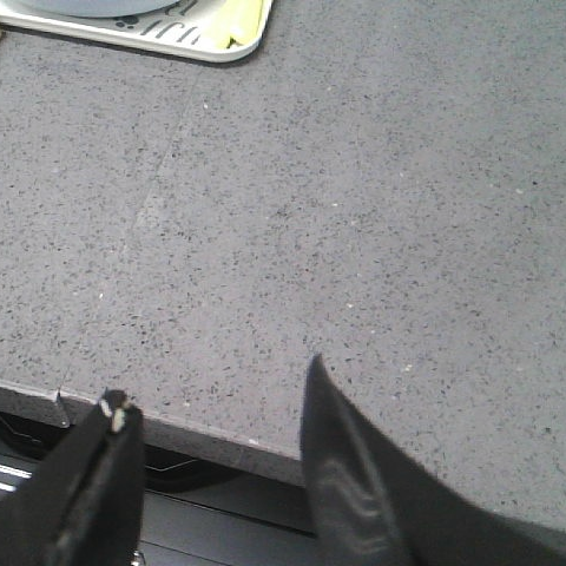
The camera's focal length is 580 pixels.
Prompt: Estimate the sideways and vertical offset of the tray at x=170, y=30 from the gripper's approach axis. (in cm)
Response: Left by 3.5 centimeters, up by 8.6 centimeters

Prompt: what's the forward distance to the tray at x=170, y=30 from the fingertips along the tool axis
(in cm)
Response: 39.5 centimeters

